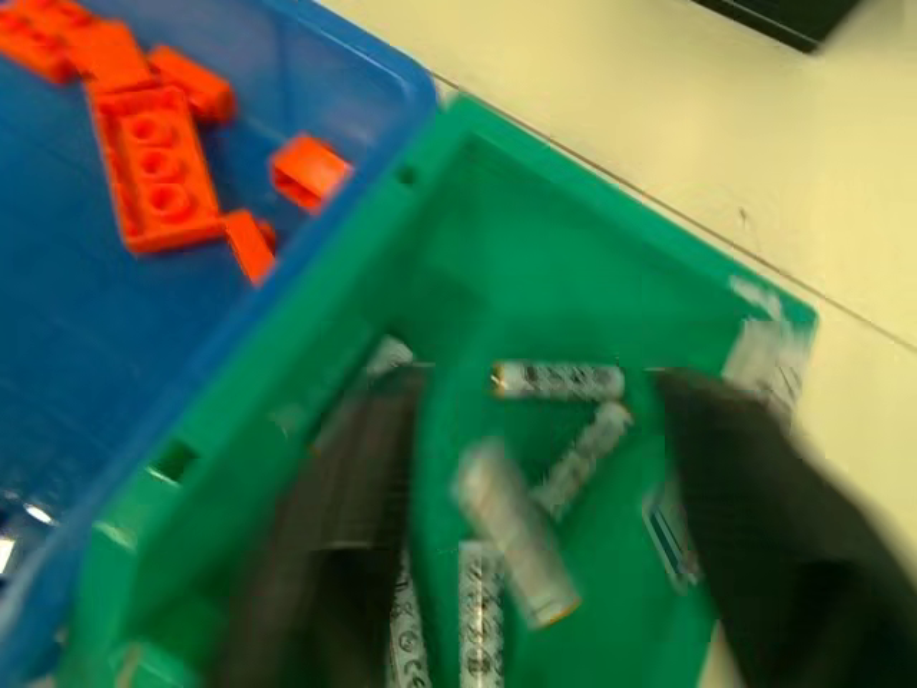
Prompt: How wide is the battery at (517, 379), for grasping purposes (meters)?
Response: 0.013 m or so.

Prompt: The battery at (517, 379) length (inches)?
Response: Somewhere around 1.9 in.

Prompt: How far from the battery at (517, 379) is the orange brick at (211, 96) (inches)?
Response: Just about 6.3 in.

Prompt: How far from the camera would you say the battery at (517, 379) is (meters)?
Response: The camera is 0.205 m from the battery at (517, 379).

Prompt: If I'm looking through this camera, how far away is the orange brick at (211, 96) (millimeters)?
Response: Approximately 216 mm.

